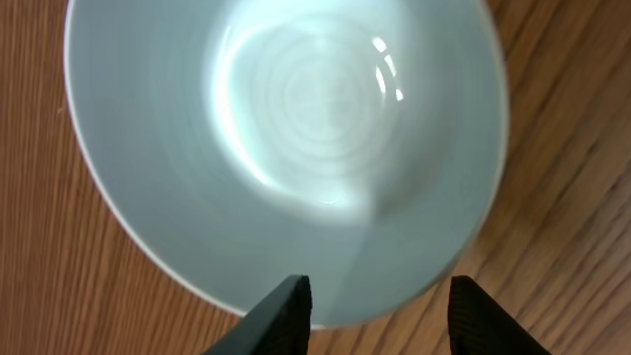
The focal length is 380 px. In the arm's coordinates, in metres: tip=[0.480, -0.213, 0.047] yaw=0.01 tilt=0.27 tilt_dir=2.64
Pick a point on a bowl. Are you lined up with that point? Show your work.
Bowl: at (286, 81)
Spot straight below the gripper: (403, 220)
Offset right in the image ≈ -0.045 m
Offset up in the image ≈ 0.047 m
Image right, in the arm's axes = (cos(yaw), sin(yaw)) = (cos(0.01), sin(0.01)) = (1.000, 0.010)
Image up, in the arm's axes = (-sin(yaw), cos(yaw)) = (-0.010, 1.000)
Move = offset right · image right + offset up · image up = -0.045 · (1.000, 0.010) + 0.047 · (-0.010, 1.000) = (-0.045, 0.047) m
Goal = tip + move = (0.480, -0.213) + (-0.045, 0.047) = (0.435, -0.166) m
Distance to move = √((-0.045)² + 0.047²) = 0.065 m
Lined up (within 0.02 m)? 0.065 ≥ 0.02, so no
